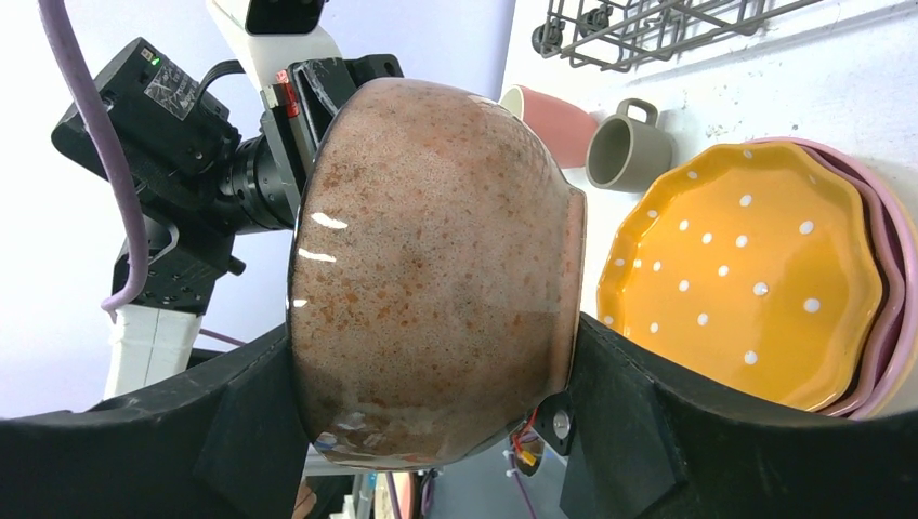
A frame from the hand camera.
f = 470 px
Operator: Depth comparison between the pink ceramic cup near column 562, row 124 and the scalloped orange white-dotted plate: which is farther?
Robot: the pink ceramic cup
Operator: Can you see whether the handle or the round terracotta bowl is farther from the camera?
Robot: the handle
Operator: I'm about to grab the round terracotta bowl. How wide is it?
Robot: 72 millimeters
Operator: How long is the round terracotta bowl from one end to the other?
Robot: 102 millimeters
